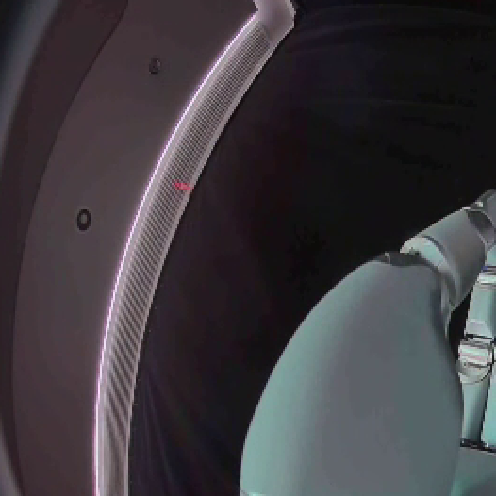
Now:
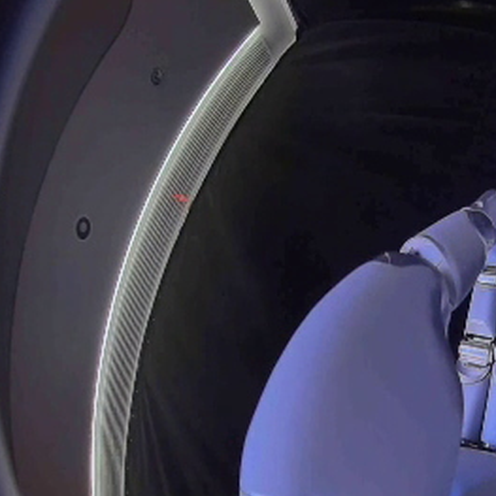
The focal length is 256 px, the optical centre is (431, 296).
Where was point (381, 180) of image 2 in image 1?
[381, 161]
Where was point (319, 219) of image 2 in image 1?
[320, 202]
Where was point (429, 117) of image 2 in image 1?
[428, 100]
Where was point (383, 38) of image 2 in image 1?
[381, 23]
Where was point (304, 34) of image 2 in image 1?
[302, 20]
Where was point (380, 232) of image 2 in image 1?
[380, 213]
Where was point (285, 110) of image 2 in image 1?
[284, 96]
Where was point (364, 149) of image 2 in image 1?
[364, 132]
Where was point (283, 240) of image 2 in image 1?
[284, 224]
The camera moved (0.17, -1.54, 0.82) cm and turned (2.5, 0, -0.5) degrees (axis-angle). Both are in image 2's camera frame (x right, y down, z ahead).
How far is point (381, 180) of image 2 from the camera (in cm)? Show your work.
In image 1: (381, 161)
Lens distortion: too large to triangulate
Estimated depth ~ 69.9 cm
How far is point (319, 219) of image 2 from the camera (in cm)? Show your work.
In image 1: (320, 202)
Lens distortion: too large to triangulate
Estimated depth ~ 70.3 cm
